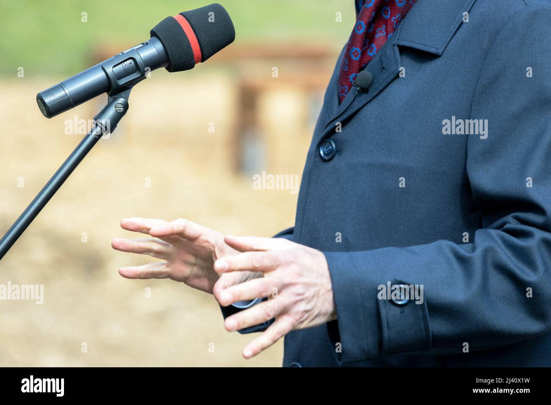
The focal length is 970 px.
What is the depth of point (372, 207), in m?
1.099
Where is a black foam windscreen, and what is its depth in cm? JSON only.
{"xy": [174, 45], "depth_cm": 106.3}
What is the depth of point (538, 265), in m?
0.980
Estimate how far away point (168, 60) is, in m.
1.060
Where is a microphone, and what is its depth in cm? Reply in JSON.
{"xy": [145, 59], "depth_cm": 103.8}
